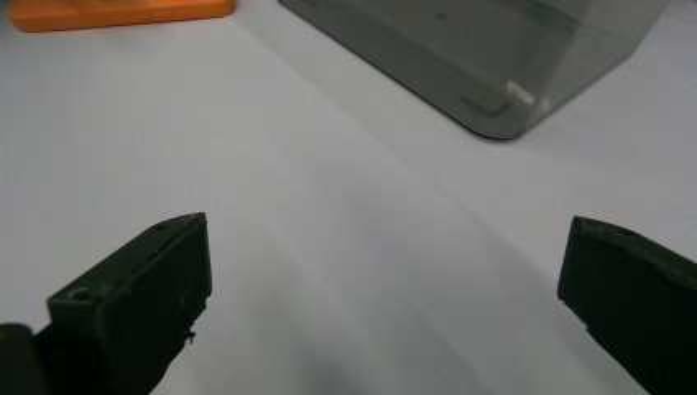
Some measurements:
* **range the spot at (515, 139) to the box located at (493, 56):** 76 mm
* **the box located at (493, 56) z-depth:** 235 mm
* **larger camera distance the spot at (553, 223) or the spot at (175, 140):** The spot at (175, 140)
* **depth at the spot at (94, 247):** 151 mm
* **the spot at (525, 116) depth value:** 196 mm
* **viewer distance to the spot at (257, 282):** 142 mm
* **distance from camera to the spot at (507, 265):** 147 mm
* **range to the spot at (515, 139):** 191 mm
